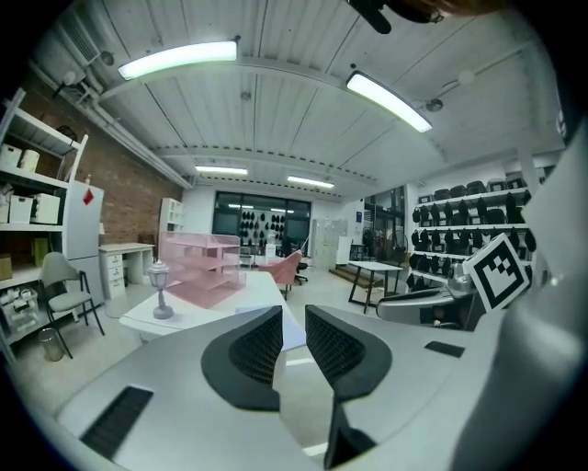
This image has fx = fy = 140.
more remote of the spot at (x=265, y=175) and the spot at (x=418, y=251) = The spot at (x=265, y=175)
farther one between the spot at (x=273, y=218) and the organizer at (x=198, y=268) = The spot at (x=273, y=218)
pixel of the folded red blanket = Not in view
